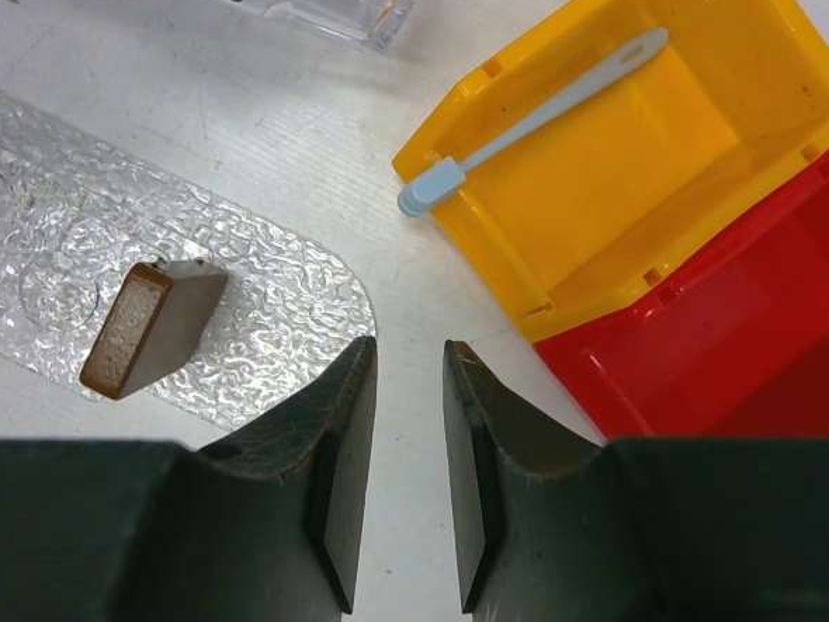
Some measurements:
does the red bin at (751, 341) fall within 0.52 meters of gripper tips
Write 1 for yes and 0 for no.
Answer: 1
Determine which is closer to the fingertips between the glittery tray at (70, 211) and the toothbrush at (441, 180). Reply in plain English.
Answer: Closer one's the toothbrush.
